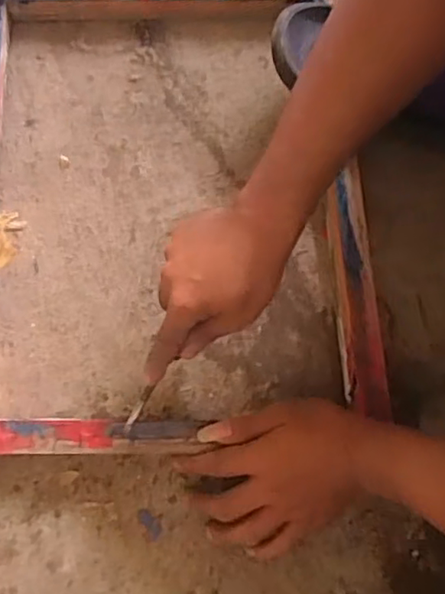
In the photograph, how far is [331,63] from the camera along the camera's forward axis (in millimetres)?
388

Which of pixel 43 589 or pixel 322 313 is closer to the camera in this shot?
pixel 43 589

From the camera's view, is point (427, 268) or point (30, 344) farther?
point (427, 268)

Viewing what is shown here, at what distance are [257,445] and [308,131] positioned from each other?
10.09 inches

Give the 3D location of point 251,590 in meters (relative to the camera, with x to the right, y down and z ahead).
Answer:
(0.019, 0.243, 0.548)

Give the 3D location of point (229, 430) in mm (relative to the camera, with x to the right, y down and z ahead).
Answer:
(2, 108, 525)

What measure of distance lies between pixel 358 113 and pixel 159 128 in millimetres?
271

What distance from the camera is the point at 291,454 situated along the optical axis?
1.625 ft

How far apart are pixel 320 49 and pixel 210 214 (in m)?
0.157

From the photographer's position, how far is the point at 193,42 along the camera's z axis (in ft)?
2.099

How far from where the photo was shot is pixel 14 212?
0.583 metres

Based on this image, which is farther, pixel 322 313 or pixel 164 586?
pixel 322 313

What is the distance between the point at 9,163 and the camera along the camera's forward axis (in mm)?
592

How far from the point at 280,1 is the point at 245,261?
1.163 ft

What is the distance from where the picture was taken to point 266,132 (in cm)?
63.2

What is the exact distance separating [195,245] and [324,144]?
0.123 m

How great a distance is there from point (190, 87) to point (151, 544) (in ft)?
1.499

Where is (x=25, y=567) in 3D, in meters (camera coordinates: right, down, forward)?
(-0.173, 0.230, 0.523)

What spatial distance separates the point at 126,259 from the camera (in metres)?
0.590

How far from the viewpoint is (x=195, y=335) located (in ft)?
1.558

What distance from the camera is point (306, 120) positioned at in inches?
16.14
